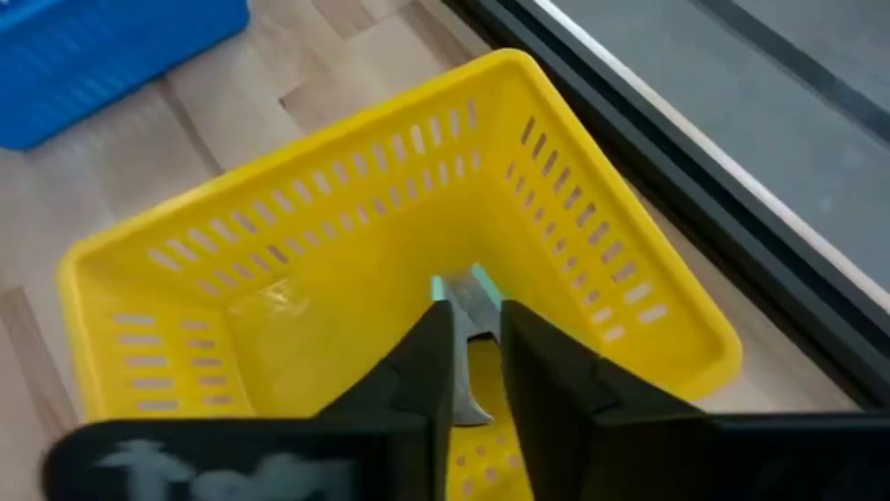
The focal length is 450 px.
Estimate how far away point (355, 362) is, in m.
0.167
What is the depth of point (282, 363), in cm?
16.8
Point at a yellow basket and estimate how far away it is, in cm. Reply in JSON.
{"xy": [584, 238], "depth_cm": 14.8}
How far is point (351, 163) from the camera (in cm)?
14.9
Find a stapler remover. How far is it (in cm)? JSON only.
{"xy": [470, 301], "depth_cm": 14.9}
